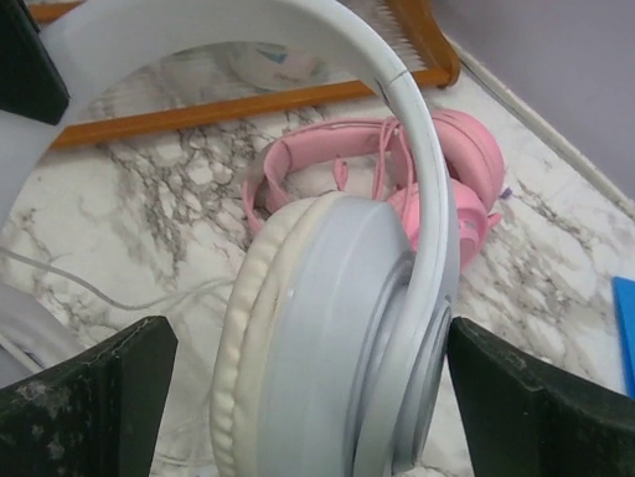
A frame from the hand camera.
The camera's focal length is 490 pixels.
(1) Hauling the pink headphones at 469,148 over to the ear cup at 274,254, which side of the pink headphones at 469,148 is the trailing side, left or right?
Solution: right
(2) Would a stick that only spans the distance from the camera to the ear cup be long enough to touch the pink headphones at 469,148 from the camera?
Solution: no
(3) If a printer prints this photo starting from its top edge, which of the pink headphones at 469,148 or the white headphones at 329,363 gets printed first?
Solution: the pink headphones
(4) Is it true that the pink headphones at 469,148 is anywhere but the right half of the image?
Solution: no
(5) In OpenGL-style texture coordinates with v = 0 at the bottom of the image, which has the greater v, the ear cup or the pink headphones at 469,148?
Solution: the pink headphones
